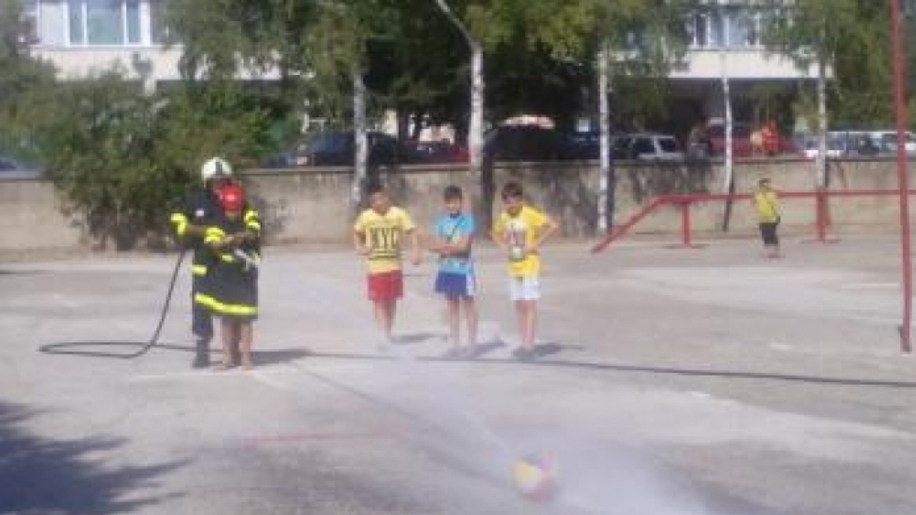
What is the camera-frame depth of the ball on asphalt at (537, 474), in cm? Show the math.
Opposite edges: (512, 477), (557, 477)
True size across the view ≈ 24.3 cm
Size in the image = 557 - 512 = 45 px
Focal length ≈ 2140 px
Depth = focal length × true size / size in the image = 2140 × 24.3 / 45 = 1155.6 cm
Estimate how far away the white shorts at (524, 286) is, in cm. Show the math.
Opposite edges: (509, 288), (540, 288)
True size across the view ≈ 27.1 cm
Size in the image = 540 - 509 = 31 px
Depth = focal length × true size / size in the image = 2140 × 27.1 / 31 = 1870.8 cm
